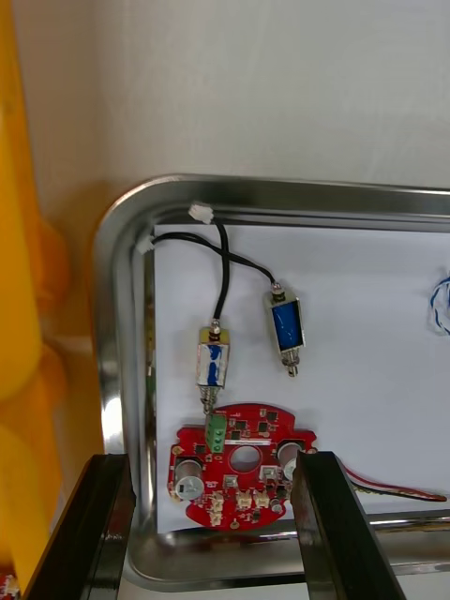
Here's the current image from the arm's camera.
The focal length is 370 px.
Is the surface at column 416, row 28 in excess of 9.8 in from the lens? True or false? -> false
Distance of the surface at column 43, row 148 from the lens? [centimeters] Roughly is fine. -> 16 cm or so.
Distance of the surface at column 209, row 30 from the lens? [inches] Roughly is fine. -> The camera is 6 in from the surface at column 209, row 30.
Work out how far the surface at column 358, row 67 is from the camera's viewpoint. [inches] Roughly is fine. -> Roughly 6 in.
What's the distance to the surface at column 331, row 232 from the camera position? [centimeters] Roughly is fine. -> Roughly 18 cm.
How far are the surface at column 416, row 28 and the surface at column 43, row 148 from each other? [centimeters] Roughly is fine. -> They're about 17 cm apart.
